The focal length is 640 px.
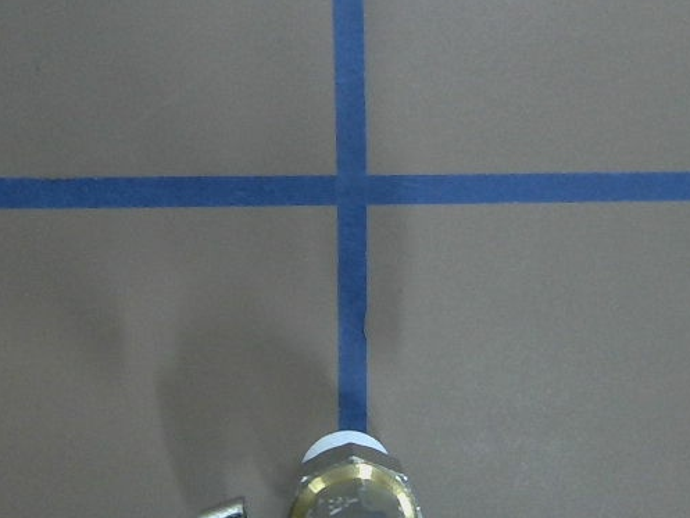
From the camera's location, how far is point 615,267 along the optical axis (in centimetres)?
22.4

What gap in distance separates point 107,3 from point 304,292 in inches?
4.41

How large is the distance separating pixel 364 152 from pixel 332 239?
31 mm

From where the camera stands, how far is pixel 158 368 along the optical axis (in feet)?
0.721

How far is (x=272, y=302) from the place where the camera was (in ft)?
0.719

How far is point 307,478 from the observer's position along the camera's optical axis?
202mm

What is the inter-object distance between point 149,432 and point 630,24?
8.42 inches

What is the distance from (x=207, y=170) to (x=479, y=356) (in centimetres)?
11.3

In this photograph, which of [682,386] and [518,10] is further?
[682,386]

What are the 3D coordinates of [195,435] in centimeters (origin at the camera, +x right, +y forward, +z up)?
(-5.1, 22.4, -6.1)

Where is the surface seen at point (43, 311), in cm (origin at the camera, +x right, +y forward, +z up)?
(-10.0, 21.5, -1.7)

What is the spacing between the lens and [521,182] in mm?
218

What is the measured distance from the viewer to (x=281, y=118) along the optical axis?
21.1 centimetres

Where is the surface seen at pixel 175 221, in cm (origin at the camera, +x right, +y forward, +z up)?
(-5.6, 21.3, 1.2)

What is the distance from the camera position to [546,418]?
0.231 m

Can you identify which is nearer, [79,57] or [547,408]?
[79,57]

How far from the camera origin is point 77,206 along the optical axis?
0.211 meters

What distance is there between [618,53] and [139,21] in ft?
0.518

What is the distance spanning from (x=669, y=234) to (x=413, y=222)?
9.1cm

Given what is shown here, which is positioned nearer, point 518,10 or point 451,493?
point 518,10

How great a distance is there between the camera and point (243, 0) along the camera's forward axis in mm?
205
